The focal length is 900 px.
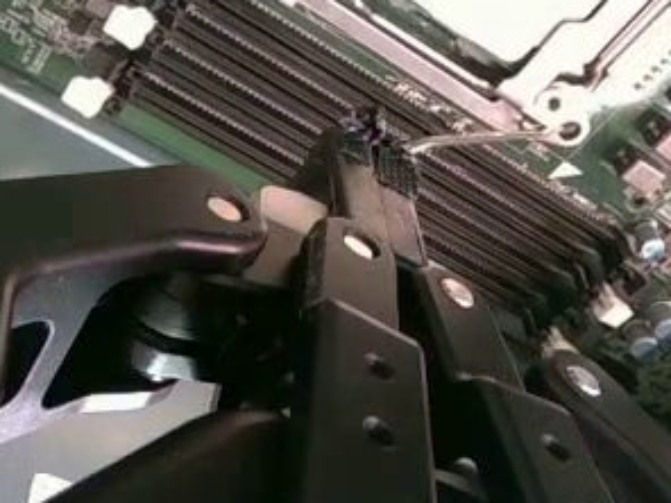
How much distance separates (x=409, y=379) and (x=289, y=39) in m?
0.129

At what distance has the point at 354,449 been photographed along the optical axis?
0.080m

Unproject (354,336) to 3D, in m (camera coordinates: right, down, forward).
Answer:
(0.002, 0.009, 0.098)

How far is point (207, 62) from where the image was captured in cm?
20.9

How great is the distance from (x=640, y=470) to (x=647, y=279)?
0.459 feet

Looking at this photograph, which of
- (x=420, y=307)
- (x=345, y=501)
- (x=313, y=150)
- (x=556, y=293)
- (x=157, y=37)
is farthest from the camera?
(x=556, y=293)

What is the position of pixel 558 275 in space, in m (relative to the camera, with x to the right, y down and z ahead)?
(0.062, 0.007, 0.256)

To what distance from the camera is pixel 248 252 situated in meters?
0.112

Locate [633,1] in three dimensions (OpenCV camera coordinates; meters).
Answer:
(0.066, -0.055, 0.200)

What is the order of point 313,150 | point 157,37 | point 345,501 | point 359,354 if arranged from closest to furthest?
point 345,501 → point 359,354 → point 313,150 → point 157,37

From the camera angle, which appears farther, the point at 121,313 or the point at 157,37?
the point at 157,37

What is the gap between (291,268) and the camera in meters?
0.119

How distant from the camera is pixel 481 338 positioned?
0.388ft

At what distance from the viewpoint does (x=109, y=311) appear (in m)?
0.107

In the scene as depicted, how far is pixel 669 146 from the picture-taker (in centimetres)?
22.5

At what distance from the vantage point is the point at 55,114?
211 millimetres

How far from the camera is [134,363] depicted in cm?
10.8

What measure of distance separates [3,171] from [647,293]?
0.595 ft

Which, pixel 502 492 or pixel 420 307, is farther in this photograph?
pixel 420 307

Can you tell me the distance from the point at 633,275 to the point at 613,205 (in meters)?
0.020

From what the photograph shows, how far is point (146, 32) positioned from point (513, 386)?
119 millimetres

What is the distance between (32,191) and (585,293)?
0.183 meters

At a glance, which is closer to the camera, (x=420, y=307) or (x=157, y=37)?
(x=420, y=307)
